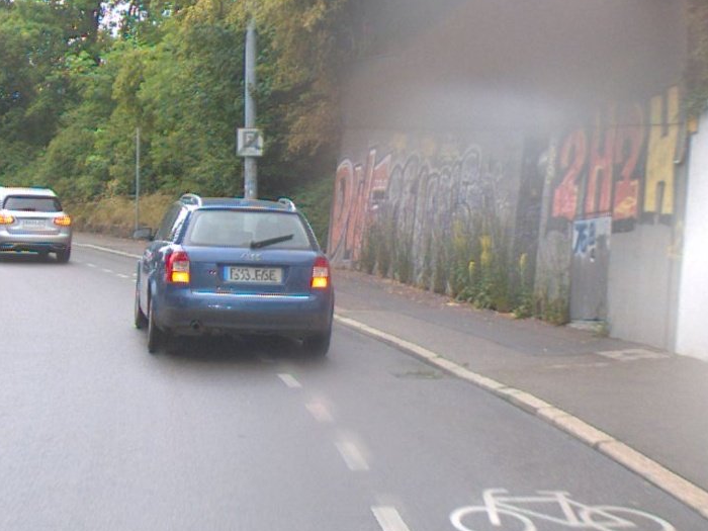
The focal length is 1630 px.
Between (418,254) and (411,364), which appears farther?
(418,254)

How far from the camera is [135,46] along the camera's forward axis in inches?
2136

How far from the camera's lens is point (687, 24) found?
1521cm

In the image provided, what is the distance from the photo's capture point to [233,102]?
37.4m

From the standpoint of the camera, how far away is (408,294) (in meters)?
23.9

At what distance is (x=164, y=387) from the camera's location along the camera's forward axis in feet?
41.6

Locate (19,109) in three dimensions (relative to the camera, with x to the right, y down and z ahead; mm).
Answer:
(-13128, -5829, 63857)

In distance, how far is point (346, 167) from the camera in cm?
3059

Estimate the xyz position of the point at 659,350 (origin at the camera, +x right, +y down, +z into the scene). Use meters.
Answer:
(2.87, 0.76, 15.42)

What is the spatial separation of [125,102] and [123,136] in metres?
2.74

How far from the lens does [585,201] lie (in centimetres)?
1826

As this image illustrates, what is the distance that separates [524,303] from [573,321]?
2.12 m

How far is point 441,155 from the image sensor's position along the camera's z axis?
2482 cm

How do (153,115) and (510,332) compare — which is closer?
(510,332)

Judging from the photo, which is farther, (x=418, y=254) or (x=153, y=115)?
(x=153, y=115)

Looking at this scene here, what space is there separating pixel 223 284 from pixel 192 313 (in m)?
0.36

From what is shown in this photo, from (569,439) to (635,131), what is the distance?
7014 mm

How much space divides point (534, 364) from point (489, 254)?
6.50 meters

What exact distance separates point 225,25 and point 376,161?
9343 millimetres

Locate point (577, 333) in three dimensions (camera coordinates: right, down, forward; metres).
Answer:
(2.37, 0.68, 17.43)

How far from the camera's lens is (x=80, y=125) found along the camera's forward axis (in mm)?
53741

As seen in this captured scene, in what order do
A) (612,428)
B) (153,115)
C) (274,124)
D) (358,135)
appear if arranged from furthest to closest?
(153,115) > (274,124) > (358,135) > (612,428)

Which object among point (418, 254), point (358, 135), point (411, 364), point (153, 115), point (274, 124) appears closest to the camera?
point (411, 364)
